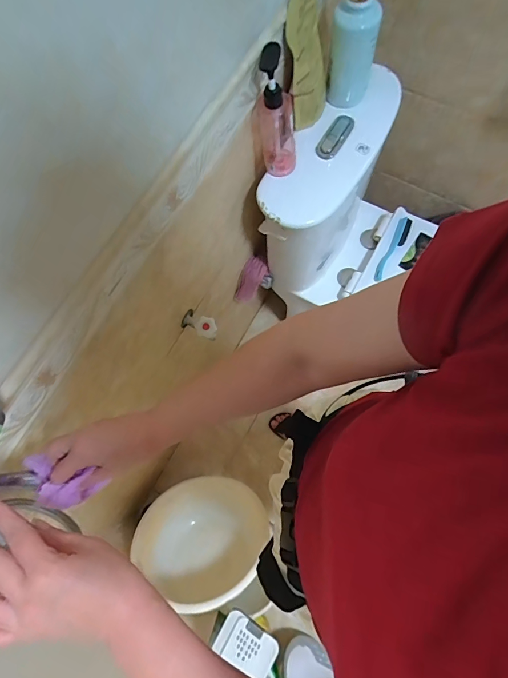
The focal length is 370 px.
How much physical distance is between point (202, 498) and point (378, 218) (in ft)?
3.06

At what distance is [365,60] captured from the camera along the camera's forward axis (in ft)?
2.01

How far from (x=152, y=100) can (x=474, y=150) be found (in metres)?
0.89

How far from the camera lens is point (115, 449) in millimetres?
408

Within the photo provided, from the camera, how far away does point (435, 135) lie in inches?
40.66

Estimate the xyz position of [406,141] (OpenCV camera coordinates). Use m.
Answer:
(0.433, -0.561, 1.060)

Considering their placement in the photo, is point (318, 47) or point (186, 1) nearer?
point (186, 1)

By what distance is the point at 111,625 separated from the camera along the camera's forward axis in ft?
0.94

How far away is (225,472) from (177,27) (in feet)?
3.82

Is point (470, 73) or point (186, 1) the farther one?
point (470, 73)

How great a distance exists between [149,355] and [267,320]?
29.02 inches

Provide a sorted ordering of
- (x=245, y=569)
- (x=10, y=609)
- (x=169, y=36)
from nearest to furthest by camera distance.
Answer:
(x=10, y=609) < (x=169, y=36) < (x=245, y=569)

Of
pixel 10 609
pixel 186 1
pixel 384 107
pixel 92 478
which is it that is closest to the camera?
pixel 10 609

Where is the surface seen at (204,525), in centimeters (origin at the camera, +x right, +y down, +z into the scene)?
(-14.0, 52.1, 104.3)

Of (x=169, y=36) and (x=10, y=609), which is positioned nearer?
(x=10, y=609)

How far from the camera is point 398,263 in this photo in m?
1.02

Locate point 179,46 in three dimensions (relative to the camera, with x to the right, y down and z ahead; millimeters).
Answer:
(-110, -433, 552)

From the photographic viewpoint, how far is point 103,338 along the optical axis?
0.57 meters

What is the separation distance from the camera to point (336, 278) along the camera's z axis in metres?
1.02

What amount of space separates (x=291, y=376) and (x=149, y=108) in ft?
1.86

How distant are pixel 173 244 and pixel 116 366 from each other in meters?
0.23

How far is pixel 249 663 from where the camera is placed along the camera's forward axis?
0.74 meters

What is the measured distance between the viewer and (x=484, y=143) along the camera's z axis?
3.334 feet
